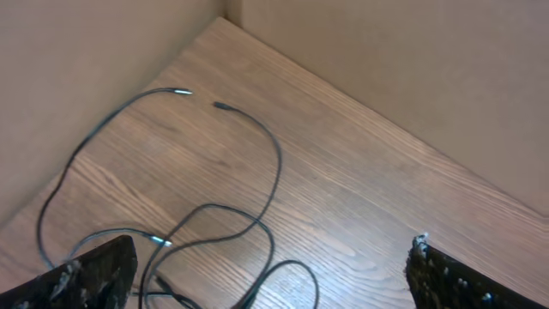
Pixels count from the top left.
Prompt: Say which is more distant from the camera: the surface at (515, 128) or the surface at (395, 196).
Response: the surface at (395, 196)

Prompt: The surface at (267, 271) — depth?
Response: 0.432 m

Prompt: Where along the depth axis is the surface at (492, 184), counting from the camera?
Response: 0.525 m

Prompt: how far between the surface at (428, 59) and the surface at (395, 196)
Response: 0.233 m

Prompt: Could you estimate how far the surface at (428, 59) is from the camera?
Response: 0.406 m

